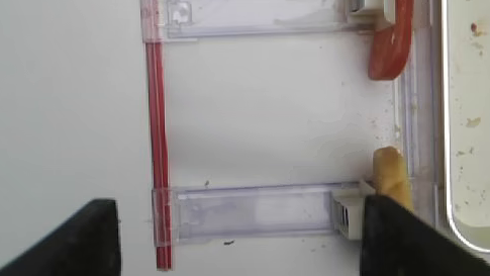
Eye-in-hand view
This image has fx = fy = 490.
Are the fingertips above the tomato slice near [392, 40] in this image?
no
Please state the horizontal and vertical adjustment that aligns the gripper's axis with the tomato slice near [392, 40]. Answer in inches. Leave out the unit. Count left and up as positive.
-3.5, 0.3
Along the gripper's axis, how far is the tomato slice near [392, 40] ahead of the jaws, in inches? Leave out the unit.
7.0
